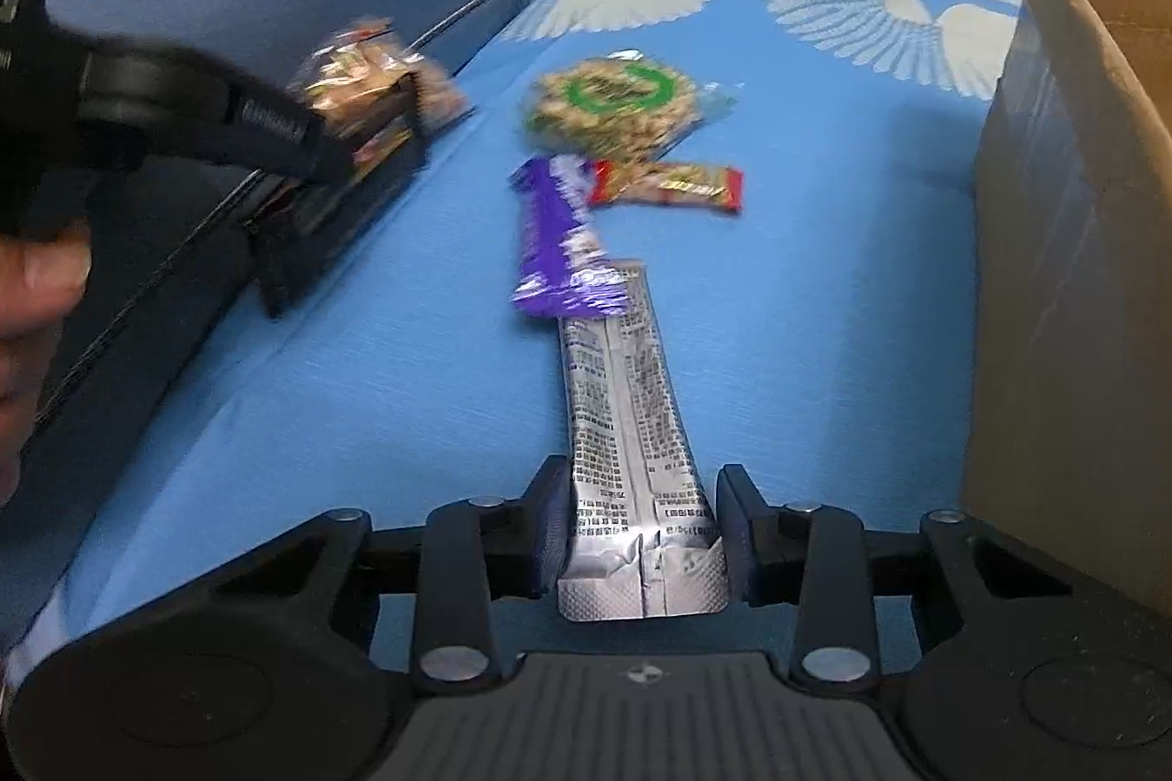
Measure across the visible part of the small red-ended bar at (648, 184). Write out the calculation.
Physical size ≈ 6.8 cm
Edges: (593, 181), (742, 190)
Size in the image = √((742 − 593)² + (190 − 181)²) = 149 px
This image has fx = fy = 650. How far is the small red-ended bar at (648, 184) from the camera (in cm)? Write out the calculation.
Distance from the camera = focal length × physical size / size in the image = 650 × 6.8 / 149 = 29.7 cm
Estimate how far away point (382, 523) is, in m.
0.19
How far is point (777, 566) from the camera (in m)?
0.09
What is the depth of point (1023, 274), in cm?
18.2
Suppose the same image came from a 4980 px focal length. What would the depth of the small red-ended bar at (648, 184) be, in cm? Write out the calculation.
Distance from the camera = focal length × physical size / size in the image = 4980 × 6.8 / 149 = 227.3 cm
